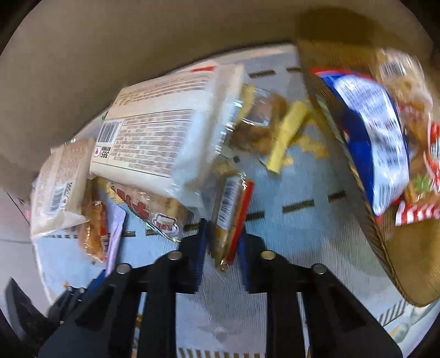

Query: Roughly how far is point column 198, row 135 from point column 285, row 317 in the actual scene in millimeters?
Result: The distance is about 82 millimetres.
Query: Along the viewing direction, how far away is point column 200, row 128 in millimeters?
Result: Around 76 millimetres.
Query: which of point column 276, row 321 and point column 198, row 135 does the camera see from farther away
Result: Point column 198, row 135.
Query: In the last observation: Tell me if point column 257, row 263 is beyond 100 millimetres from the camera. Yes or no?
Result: No
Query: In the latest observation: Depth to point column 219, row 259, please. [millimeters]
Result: Approximately 94 millimetres.
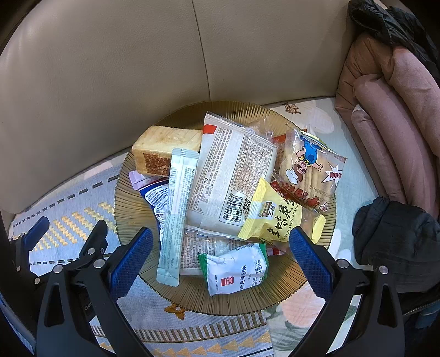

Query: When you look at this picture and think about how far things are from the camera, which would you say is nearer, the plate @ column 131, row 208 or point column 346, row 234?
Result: Closer: the plate @ column 131, row 208
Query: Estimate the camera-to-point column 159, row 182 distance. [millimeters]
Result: Roughly 210 millimetres.
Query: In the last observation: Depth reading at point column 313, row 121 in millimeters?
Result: It's 328 millimetres away.
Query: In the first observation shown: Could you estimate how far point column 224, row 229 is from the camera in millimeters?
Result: It's about 94 millimetres away.
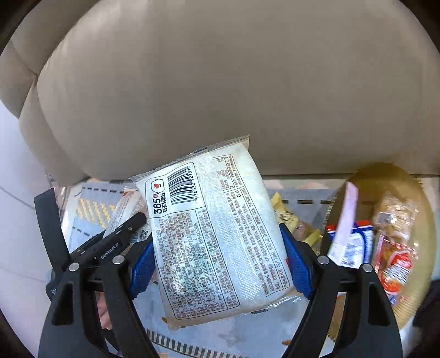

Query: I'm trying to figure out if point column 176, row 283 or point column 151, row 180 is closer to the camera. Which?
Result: Point column 176, row 283 is closest.
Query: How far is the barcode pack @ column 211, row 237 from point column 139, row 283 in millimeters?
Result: Around 50 millimetres, point to point.
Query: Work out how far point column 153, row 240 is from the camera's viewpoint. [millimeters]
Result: The camera is 96 millimetres from point column 153, row 240.
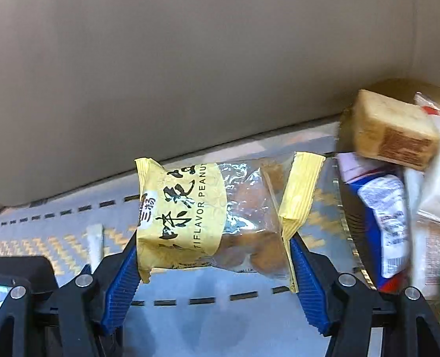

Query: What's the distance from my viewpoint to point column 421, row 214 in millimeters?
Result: It's roughly 137 millimetres from the lens.
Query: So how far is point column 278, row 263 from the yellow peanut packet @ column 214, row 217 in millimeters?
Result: They're about 38 millimetres apart.
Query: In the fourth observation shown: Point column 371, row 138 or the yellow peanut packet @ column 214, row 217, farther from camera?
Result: I'd go with point column 371, row 138.
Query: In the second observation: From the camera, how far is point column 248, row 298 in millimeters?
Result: Depth: 173 millimetres.
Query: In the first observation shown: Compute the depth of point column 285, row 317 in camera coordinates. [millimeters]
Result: It's 41 millimetres away.
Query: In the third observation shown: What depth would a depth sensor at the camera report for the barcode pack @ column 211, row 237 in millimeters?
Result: It's 97 millimetres away.
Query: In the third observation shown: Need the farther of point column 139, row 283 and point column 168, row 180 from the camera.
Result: The farther one is point column 168, row 180.
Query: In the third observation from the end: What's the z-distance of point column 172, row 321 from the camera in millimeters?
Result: 196 millimetres from the camera.
